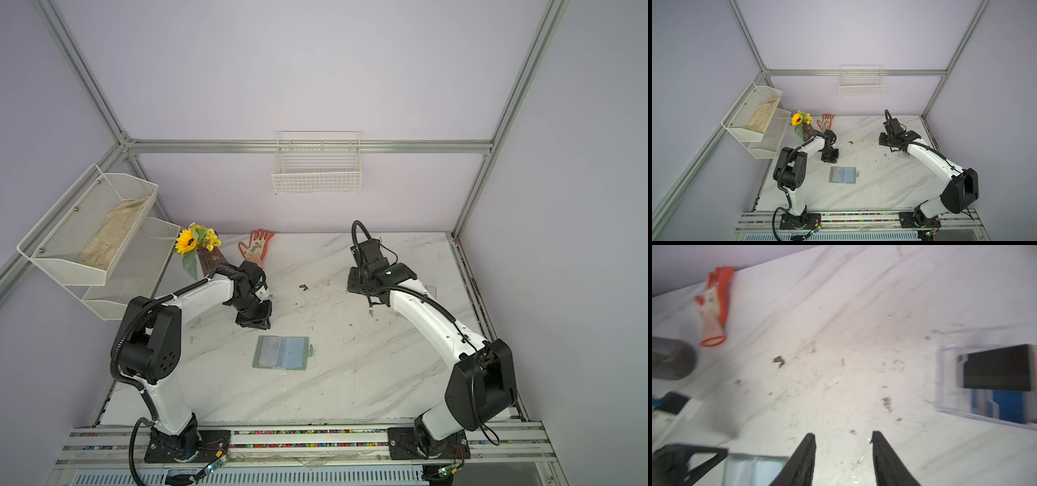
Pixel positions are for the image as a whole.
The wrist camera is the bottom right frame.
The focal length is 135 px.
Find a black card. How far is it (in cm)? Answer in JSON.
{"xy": [997, 368], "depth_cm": 18.6}
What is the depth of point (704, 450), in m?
0.239
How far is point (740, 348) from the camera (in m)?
0.349
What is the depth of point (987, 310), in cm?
24.8
